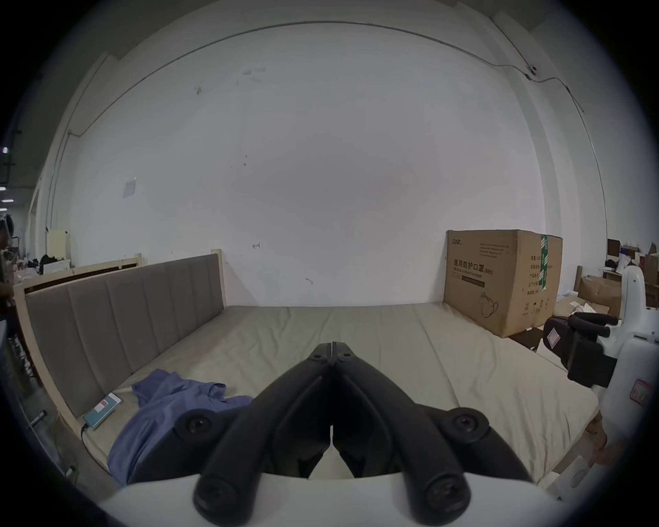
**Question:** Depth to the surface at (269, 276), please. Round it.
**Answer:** approx. 46 inches

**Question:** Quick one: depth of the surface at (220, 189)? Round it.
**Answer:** approx. 43 inches

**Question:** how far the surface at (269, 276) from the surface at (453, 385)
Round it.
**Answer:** approx. 43 inches

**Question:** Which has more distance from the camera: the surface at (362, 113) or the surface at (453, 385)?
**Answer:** the surface at (362, 113)

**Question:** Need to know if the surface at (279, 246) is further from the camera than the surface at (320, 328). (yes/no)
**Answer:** yes

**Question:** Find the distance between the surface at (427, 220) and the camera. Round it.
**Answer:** approx. 45 inches

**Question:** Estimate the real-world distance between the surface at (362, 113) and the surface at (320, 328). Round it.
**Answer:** approx. 53 inches

